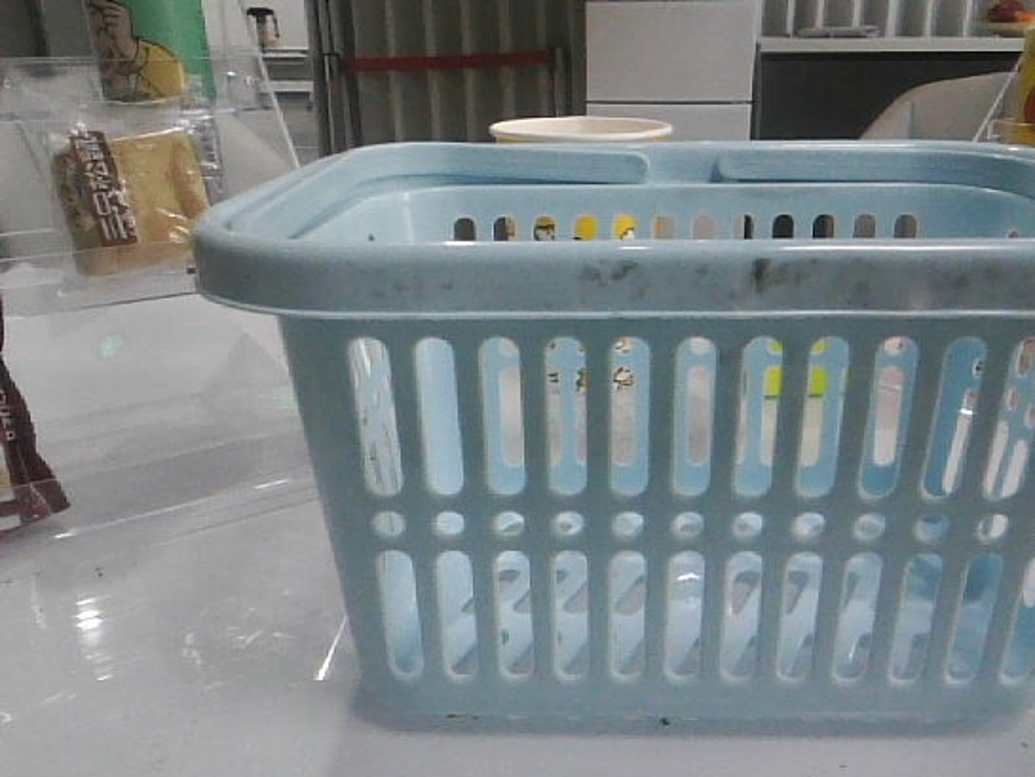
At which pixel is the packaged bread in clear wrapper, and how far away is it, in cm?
(131, 204), 53.5 cm
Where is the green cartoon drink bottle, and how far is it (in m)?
(156, 52), 0.562 m
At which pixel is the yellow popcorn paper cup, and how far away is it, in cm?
(578, 130), 68.0 cm
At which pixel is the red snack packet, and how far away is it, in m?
(29, 487), 0.465 m
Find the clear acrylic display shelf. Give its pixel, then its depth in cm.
(131, 390), 66.8 cm
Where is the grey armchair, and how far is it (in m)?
(958, 105), 1.636 m
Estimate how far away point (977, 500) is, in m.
0.291
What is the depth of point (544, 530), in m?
0.299
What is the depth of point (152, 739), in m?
0.338
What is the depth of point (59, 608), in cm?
41.4
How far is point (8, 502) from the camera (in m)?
0.455
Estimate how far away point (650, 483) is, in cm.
28.9
